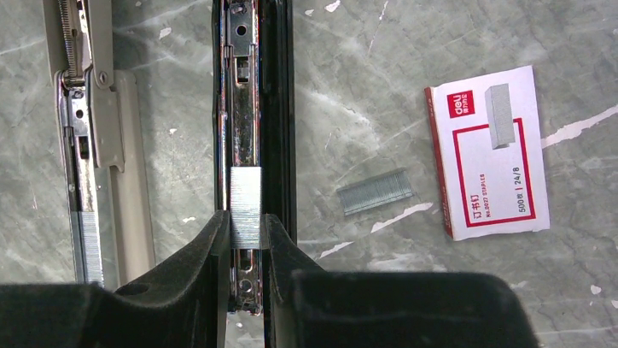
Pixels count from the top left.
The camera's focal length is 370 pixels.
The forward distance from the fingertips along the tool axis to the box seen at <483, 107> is 1.5 inches.
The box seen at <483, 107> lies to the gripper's right.
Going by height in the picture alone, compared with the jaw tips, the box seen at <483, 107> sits higher.
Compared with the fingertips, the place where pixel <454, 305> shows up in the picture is lower.
